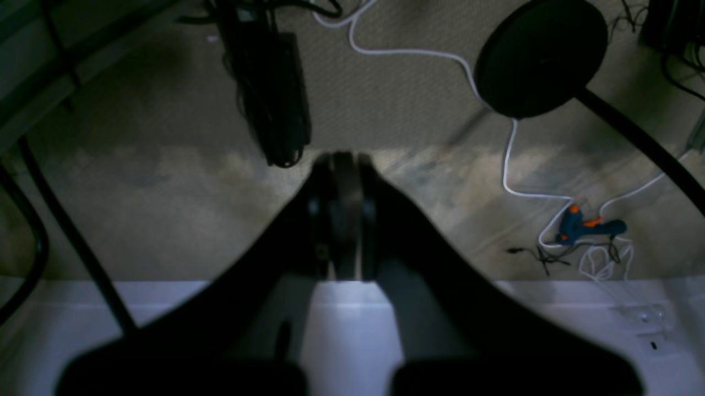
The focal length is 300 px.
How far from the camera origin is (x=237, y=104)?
24.85 inches

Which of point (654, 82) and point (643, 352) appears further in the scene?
point (643, 352)

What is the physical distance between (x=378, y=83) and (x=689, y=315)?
4.615ft

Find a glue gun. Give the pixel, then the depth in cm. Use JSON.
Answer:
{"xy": [586, 228], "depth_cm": 90.4}

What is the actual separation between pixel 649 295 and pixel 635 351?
24.0cm

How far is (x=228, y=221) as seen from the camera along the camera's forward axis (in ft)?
2.85

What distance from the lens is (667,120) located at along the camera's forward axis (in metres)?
0.70

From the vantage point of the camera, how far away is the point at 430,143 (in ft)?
2.33

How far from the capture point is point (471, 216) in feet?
2.91

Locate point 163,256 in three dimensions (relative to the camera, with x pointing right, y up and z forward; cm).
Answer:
(-60.5, -18.4, 95.8)

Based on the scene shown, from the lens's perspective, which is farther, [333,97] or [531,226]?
[531,226]

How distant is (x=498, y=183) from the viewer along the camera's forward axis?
0.80 m

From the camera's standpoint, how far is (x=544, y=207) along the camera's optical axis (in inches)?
34.34

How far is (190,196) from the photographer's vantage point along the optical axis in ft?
2.61

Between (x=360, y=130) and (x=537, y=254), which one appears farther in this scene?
(x=537, y=254)

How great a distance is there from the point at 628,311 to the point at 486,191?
2.662 ft

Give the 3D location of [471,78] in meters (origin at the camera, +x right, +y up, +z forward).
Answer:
(0.239, 0.243, 0.611)

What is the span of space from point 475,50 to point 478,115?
0.463 feet
